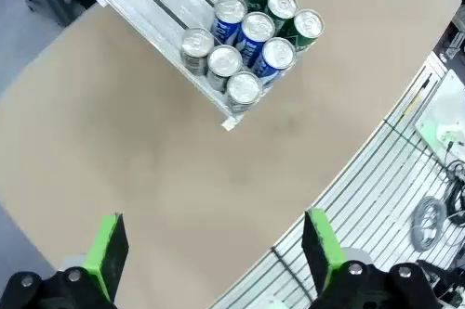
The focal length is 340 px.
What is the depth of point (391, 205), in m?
0.763
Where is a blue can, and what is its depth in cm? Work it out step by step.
Location: (231, 8)
Edges: (214, 15), (240, 24)
Size in pixels = sqrt((240 - 214)^2 + (24 - 15)^2) = 28 px
Actual size ≈ 4.2 cm
Depth = focal length * actual size / size in pixels = 340 * 4.2 / 28 = 51.0 cm
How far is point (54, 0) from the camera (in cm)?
129.9
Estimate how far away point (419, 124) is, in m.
0.796
